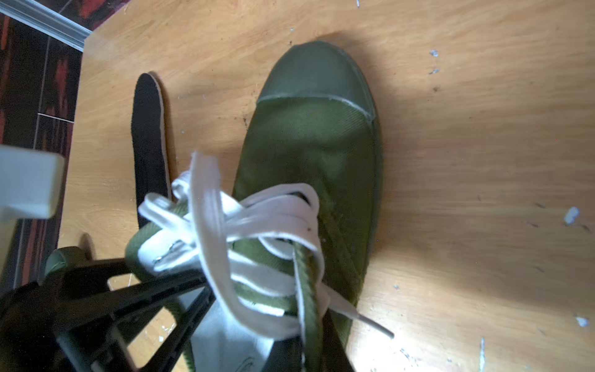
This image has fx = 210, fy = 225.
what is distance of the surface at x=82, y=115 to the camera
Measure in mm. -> 441 mm
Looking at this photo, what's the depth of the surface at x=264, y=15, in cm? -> 20.8 cm
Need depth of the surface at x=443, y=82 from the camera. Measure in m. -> 0.129 m
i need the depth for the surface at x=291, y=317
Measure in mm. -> 72 mm
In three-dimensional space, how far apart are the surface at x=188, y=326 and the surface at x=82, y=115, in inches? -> 21.8 in
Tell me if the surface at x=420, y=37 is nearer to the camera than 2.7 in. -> nope
